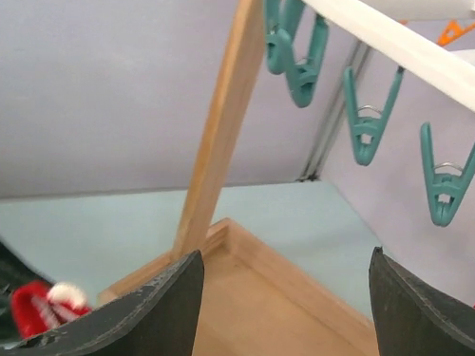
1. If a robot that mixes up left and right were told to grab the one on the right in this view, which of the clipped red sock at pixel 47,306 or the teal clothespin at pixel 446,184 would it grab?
The clipped red sock.
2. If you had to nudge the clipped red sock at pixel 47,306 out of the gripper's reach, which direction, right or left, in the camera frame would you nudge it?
Left.
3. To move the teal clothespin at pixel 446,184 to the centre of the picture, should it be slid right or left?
Left.
